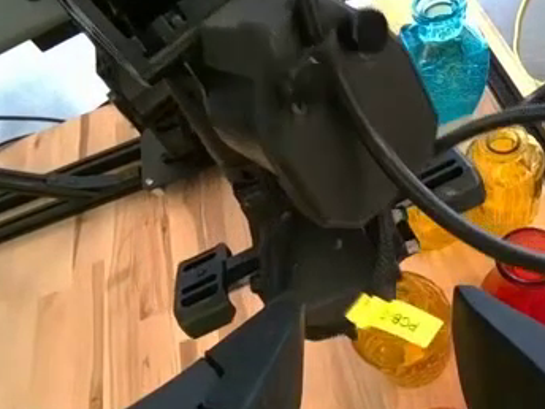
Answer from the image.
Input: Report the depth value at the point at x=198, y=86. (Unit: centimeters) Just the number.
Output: 20.6
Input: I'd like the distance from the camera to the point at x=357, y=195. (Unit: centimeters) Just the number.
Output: 17.7
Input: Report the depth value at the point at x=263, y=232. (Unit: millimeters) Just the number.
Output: 265
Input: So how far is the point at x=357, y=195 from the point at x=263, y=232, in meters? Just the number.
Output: 0.096
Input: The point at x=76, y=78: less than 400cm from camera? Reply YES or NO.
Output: YES
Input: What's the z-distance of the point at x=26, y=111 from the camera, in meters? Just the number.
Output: 2.318
